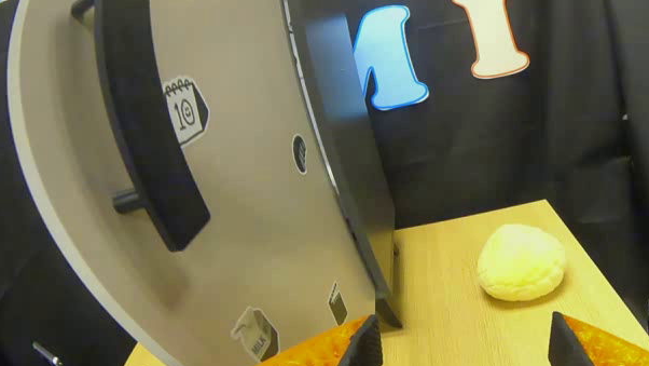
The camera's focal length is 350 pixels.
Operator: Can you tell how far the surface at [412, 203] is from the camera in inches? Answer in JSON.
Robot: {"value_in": 36}
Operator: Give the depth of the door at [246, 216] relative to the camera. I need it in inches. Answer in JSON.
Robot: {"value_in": 9}
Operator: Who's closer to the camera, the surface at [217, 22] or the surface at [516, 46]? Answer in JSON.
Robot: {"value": "surface at [217, 22]"}
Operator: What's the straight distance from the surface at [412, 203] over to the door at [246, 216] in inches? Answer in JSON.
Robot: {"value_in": 29}
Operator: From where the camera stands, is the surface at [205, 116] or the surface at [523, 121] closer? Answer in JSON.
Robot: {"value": "surface at [205, 116]"}
